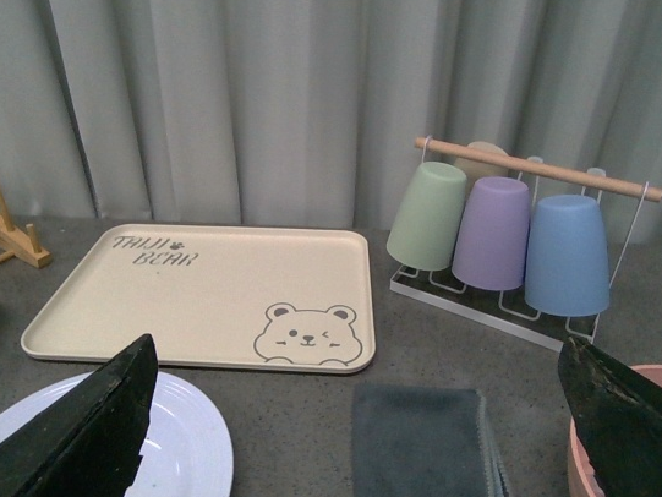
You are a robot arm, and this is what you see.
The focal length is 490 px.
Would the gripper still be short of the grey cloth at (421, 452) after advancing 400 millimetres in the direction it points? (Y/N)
N
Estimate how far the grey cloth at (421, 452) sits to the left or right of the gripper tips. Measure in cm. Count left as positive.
-8.6
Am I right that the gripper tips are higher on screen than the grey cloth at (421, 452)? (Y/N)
Y
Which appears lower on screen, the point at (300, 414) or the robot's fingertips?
the point at (300, 414)
